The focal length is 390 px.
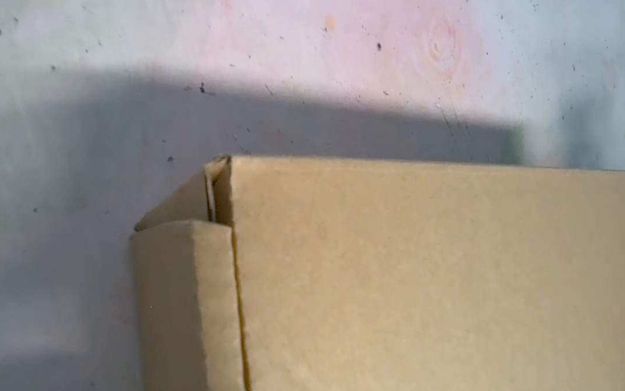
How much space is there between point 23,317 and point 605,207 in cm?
26.5

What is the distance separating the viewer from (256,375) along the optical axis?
7.9 centimetres

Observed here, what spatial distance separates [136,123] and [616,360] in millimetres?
253

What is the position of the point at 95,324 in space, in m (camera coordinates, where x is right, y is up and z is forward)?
(-0.062, -0.034, 0.100)

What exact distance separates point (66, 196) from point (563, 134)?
36.9 cm

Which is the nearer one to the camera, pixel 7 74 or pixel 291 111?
pixel 7 74

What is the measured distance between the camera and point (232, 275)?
0.262 feet

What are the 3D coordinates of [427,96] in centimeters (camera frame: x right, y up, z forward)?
(5.8, 4.7, 23.5)

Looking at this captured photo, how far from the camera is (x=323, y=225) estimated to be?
100mm

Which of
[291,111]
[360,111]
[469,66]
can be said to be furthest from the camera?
[469,66]

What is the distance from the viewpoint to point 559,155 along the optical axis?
0.350 metres

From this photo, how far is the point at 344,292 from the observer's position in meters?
0.101

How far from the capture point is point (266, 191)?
0.295 ft

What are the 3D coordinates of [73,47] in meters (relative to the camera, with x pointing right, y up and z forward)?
(-0.070, 0.040, 0.109)

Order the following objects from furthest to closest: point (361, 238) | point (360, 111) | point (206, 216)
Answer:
point (360, 111), point (361, 238), point (206, 216)

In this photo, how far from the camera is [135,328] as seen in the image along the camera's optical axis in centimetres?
10.7

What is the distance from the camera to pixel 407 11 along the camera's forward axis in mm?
230

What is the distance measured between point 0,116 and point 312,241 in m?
0.087

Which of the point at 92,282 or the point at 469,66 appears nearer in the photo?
the point at 92,282

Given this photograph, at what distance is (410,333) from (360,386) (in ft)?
0.080

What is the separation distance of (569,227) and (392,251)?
122 millimetres

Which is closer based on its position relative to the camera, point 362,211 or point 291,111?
point 362,211

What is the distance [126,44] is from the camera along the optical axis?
120 mm
